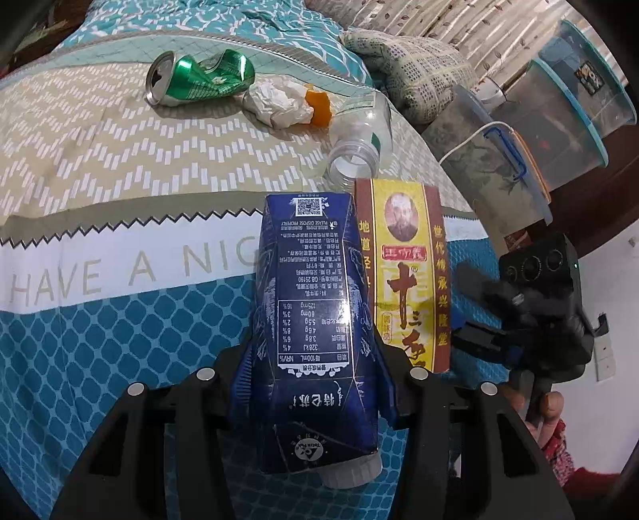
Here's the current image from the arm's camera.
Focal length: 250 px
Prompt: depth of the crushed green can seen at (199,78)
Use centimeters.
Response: approximately 14.3 cm

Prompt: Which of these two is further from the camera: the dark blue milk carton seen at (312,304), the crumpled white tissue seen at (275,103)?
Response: the crumpled white tissue

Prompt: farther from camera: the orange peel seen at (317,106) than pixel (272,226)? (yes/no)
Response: yes

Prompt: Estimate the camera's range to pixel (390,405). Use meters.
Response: approximately 0.066 m

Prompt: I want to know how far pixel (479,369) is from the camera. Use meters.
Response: approximately 0.220 m

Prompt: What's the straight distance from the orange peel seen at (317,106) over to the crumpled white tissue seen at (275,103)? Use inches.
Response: approximately 1.9 in

